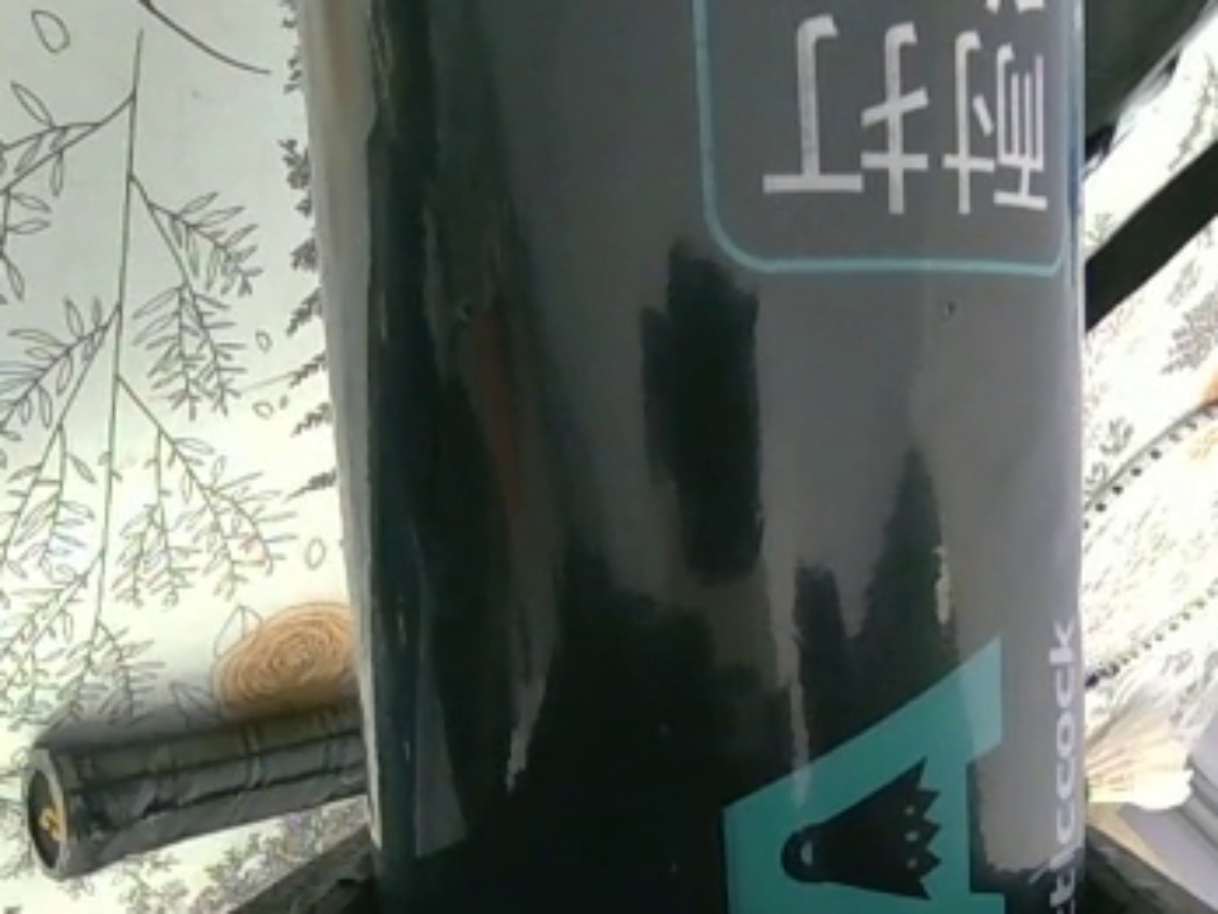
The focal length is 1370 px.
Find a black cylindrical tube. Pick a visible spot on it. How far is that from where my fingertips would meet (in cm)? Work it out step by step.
Where the fingertips would meet: at (736, 834), depth ≈ 14.9 cm
Black cylindrical tube: at (698, 127), depth ≈ 9.0 cm
Forward = object depth - fingertip depth = 9.0 - 14.9 = -5.9 cm
Right of the fingertips ≈ -0.2 cm
Down from the fingertips ≈ -5.4 cm
Straight-line distance = sqrt(forward^2 + right^2 + down^2) = sqrt((-5.9)^2 + (-0.2)^2 + (-5.4)^2) = 8.0 cm
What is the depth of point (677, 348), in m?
0.09
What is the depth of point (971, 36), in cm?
9.6
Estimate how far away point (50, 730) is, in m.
0.30
